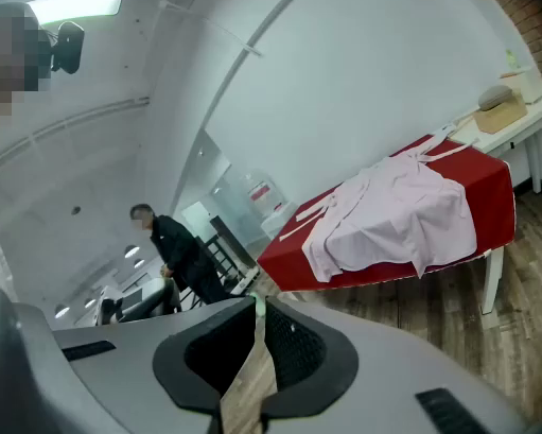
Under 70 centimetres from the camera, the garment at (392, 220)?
yes

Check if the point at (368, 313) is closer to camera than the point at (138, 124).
yes

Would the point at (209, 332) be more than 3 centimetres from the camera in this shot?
yes

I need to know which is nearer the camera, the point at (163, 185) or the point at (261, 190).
point at (261, 190)

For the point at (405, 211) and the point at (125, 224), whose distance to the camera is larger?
point at (125, 224)

